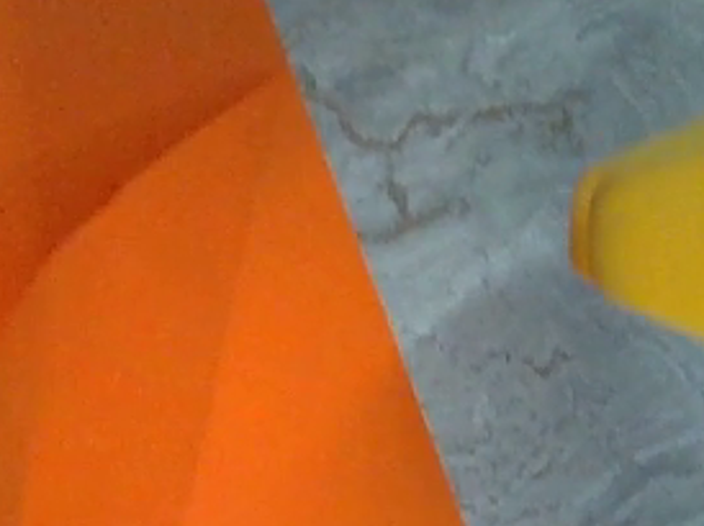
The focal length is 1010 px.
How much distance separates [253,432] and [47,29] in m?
0.067

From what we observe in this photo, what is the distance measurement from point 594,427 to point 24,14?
0.145 metres

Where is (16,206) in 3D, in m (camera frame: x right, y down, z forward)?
(-0.045, -0.008, 0.134)

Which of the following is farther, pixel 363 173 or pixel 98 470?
pixel 363 173

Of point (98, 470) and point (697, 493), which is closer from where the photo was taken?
point (98, 470)

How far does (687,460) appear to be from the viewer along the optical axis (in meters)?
0.246

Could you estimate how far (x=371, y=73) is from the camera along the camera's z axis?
0.596 ft

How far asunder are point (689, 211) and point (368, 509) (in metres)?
0.079

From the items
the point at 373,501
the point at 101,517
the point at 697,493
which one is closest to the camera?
the point at 101,517

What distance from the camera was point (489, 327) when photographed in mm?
200

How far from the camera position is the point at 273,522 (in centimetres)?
16.0

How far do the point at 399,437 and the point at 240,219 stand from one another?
5.1 centimetres

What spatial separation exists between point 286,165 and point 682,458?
0.132 metres

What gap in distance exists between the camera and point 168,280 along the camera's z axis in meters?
0.149

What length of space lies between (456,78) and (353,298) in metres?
0.049

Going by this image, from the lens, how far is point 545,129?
0.702 feet

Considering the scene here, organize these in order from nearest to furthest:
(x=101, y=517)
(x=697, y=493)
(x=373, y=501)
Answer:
1. (x=101, y=517)
2. (x=373, y=501)
3. (x=697, y=493)

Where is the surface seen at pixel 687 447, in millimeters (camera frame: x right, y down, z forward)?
(78, 44, 246)

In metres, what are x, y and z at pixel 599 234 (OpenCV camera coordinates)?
(0.030, -0.003, 0.132)

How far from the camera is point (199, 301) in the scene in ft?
0.502

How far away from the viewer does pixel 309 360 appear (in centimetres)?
16.8

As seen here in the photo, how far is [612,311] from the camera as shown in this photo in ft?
0.746
